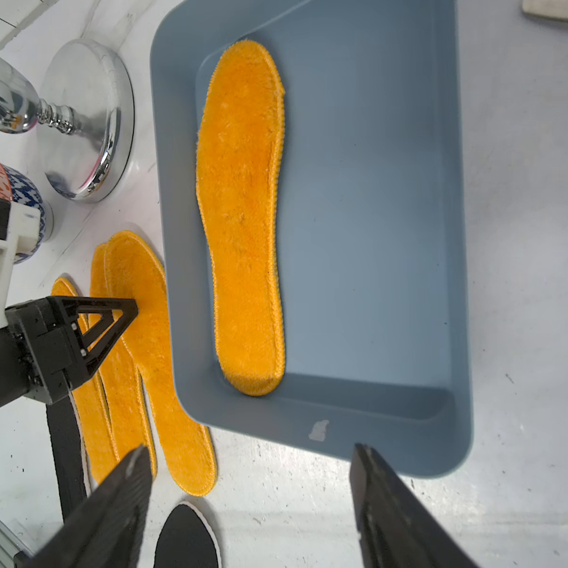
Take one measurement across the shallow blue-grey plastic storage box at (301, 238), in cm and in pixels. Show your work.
True size ≈ 19.1 cm
Opposite edges: (164, 244), (464, 232)
Size in pixels = √((464 − 164)² + (244 − 232)²) = 300 px
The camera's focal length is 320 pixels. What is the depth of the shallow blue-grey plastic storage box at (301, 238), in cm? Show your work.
Distance from the camera = focal length × true size / size in pixels = 320 × 19.1 / 300 = 20.4 cm
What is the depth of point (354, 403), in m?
0.207
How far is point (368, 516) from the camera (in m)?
0.087
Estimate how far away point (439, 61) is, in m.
0.170
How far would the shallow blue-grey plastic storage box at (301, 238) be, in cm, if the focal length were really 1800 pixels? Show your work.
Distance from the camera = focal length × true size / size in pixels = 1800 × 19.1 / 300 = 114.6 cm
